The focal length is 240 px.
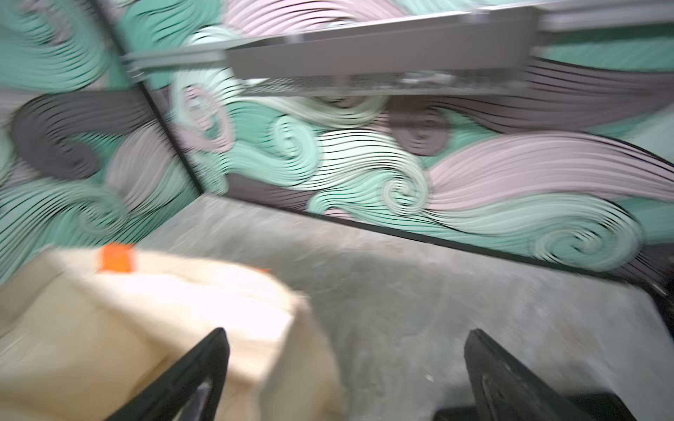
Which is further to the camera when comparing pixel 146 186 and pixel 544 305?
pixel 146 186

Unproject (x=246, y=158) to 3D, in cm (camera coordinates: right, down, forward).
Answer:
(-27.9, -14.0, 69.7)

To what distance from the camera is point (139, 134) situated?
71.3cm

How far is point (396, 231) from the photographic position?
0.598 metres

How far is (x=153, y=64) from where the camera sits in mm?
635

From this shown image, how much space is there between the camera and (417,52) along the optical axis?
10.35 inches

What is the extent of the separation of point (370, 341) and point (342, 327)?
54mm

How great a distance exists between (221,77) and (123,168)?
0.410m

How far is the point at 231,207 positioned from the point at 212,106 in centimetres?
27.7

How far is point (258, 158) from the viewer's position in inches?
26.75

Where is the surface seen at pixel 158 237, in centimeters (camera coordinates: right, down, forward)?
(-51.9, 7.5, 66.9)

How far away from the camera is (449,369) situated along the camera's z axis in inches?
14.15

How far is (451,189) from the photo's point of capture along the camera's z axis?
500mm

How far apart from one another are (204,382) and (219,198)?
0.798m

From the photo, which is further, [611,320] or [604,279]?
[604,279]

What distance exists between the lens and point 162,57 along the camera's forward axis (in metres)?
0.610
